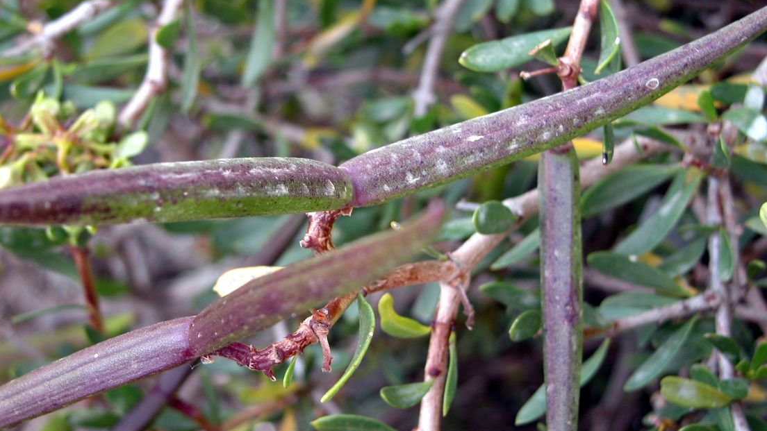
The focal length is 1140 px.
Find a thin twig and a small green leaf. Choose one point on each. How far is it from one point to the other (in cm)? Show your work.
Thin twig: pixel (440, 36), depth ≈ 27.6 cm
Small green leaf: pixel (508, 50), depth ≈ 21.2 cm
Offset across the image ≈ 1.4 cm
Depth offset = 27.6 − 21.2 = 6.4 cm
Straight-line distance = √(offset across the image² + depth offset²) = √(1.4² + 6.4²) = 6.6 cm
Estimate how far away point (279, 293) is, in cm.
15.6
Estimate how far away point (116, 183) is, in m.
0.15
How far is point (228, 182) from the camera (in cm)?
15.7
